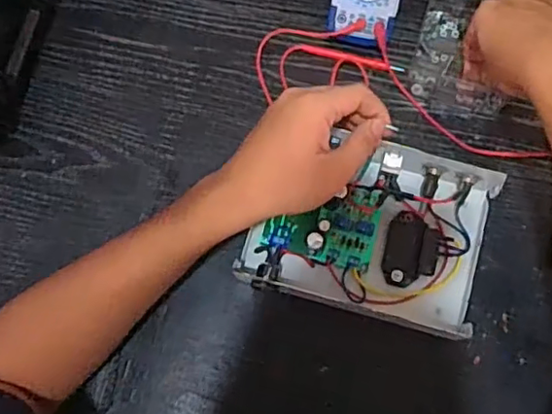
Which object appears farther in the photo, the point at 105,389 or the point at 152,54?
the point at 152,54

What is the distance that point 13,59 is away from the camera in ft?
1.843

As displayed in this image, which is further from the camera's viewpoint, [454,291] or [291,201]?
[454,291]

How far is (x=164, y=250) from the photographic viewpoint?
427mm

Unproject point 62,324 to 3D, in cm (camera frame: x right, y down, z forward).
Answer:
(-15.3, 8.4, 43.1)

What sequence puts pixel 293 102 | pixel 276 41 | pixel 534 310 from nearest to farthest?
pixel 293 102 < pixel 534 310 < pixel 276 41

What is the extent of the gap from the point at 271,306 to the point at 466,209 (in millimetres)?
200

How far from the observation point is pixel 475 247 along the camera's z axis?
0.532 metres

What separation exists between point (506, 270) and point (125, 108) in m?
0.392

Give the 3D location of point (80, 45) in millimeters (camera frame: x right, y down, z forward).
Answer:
(-192, -159, 591)

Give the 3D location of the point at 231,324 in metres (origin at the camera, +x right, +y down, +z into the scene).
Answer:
(-0.040, 0.105, 0.537)

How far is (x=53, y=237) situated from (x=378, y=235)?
30.0 centimetres

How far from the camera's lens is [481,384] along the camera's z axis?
1.689ft

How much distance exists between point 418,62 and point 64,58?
34.5 centimetres

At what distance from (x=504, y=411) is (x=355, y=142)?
0.271 metres

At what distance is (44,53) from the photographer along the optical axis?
1.907ft

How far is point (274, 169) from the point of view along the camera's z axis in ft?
1.370

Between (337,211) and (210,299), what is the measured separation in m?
0.140

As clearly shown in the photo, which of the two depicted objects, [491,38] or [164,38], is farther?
[164,38]

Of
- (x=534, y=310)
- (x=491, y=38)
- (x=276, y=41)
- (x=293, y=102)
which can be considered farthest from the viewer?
(x=276, y=41)

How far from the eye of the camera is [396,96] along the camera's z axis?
1.901 feet

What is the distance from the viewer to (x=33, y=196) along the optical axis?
56.4 cm

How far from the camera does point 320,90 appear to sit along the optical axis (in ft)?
1.389
